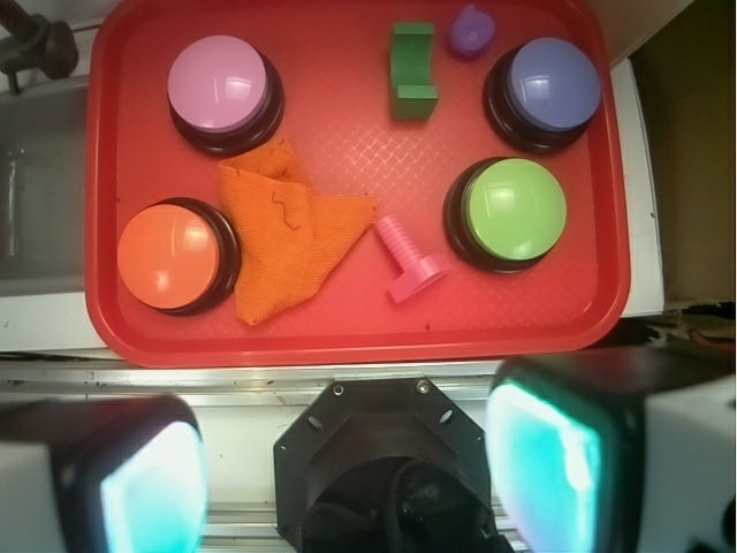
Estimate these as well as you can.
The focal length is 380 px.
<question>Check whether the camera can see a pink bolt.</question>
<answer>Yes</answer>
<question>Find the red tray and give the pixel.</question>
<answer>(x=346, y=334)</answer>
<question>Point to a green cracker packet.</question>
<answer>Can't see any green cracker packet</answer>
